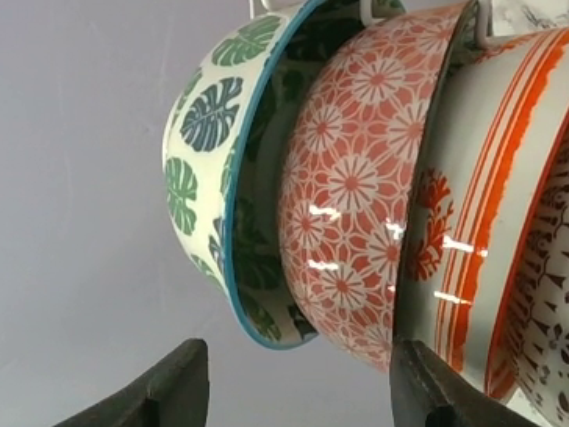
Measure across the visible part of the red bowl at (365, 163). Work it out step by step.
True size ≈ 8.6 cm
Edges: (321, 333), (389, 20)
Apparent size = √((389 − 321)² + (333 − 20)²) = 320 px
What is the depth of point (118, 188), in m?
0.440
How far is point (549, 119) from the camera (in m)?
0.130
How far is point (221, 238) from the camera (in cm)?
16.3
